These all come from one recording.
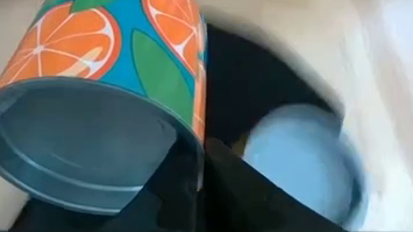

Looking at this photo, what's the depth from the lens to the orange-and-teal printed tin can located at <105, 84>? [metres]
0.08

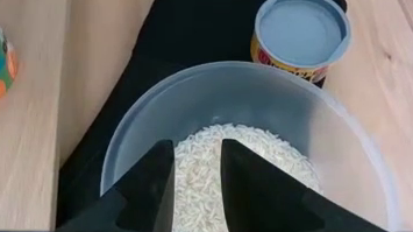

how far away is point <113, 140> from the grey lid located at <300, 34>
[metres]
0.15

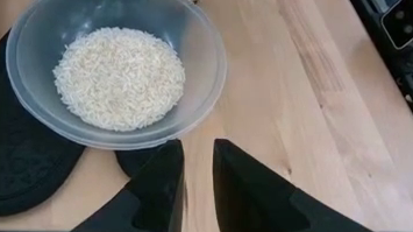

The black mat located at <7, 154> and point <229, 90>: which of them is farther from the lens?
point <229, 90>

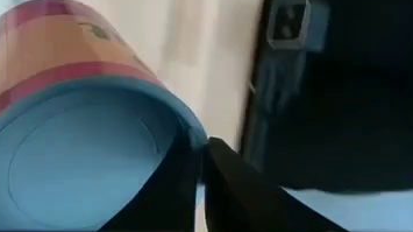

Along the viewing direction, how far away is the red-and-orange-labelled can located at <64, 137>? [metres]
0.11

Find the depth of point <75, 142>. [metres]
0.11

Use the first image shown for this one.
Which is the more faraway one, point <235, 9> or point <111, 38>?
point <235, 9>

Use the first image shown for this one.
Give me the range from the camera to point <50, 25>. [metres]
0.10

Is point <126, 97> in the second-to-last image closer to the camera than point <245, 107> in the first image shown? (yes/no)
no

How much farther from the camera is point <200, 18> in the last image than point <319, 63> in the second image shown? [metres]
0.08

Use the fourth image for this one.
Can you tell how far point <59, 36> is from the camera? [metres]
0.12

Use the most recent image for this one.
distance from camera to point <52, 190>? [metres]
0.12

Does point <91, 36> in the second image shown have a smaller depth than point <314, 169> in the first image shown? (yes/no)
no

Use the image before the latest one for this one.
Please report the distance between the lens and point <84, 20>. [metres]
0.30

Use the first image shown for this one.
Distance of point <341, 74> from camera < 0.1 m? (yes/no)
no

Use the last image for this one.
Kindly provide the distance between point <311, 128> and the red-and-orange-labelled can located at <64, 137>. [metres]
0.52

